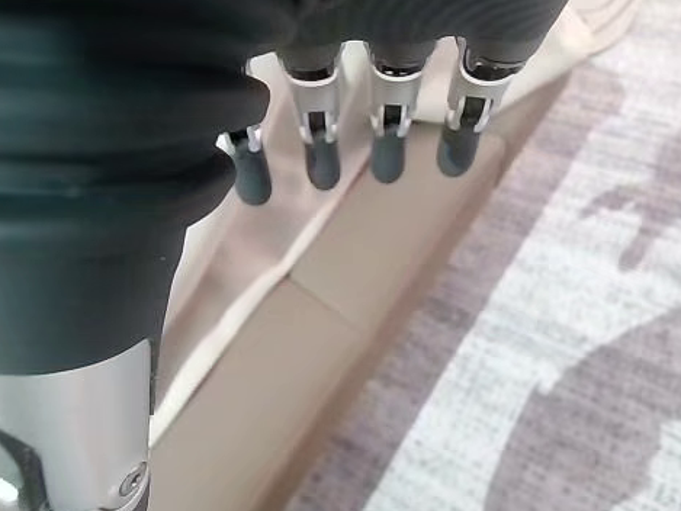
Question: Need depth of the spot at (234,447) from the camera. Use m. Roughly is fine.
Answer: Somewhere near 0.27 metres.

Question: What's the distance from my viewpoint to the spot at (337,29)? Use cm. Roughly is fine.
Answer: 10 centimetres.

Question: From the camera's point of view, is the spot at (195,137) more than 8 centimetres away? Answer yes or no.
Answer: no

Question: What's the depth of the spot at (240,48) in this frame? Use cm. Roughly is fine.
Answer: The depth is 6 centimetres.

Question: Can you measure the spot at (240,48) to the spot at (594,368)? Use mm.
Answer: They're about 489 millimetres apart.

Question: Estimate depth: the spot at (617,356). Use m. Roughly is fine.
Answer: The depth is 0.45 metres.

